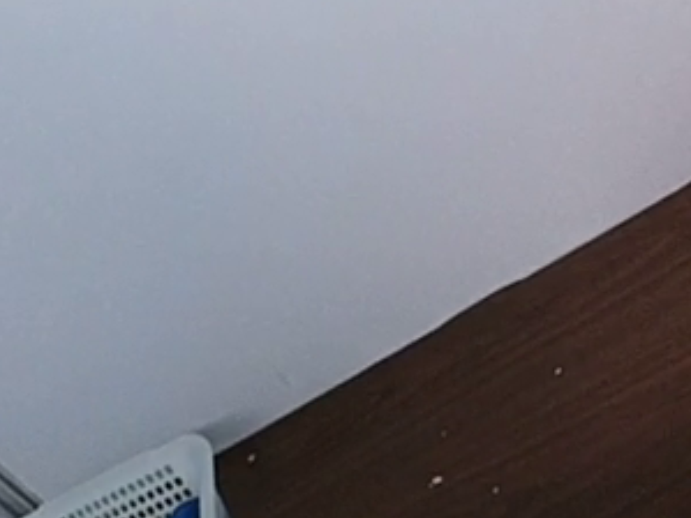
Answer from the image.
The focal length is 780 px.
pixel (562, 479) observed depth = 548 millimeters.
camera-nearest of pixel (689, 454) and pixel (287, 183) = Pixel (689, 454).
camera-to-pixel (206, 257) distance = 677 millimeters.
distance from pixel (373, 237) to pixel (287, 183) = 95 millimeters.
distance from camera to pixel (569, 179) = 715 millimeters.
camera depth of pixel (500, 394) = 648 millimeters.
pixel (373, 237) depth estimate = 702 millimeters.
